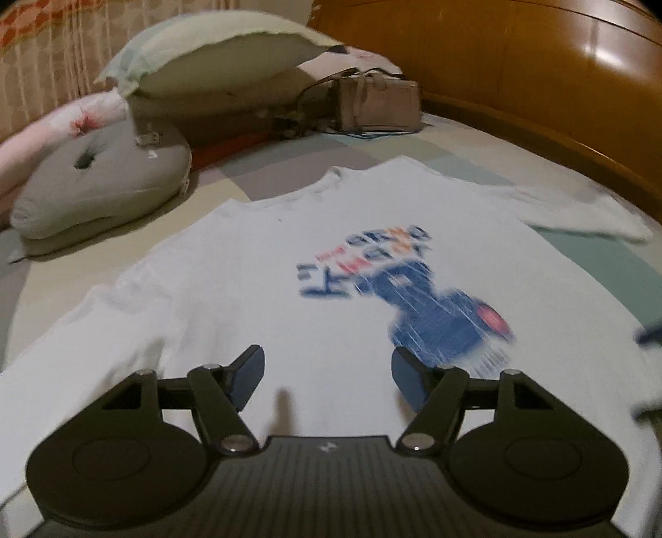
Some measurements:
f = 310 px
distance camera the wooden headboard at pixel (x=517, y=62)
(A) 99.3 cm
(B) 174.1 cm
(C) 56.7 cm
(C)
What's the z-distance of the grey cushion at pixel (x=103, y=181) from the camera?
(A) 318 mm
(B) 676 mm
(A)
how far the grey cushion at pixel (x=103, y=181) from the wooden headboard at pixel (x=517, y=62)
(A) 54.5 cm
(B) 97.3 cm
(B)
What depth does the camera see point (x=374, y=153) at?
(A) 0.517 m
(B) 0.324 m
(A)
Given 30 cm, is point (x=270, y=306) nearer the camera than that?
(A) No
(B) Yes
(B)
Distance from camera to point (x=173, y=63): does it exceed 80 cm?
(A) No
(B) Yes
(A)
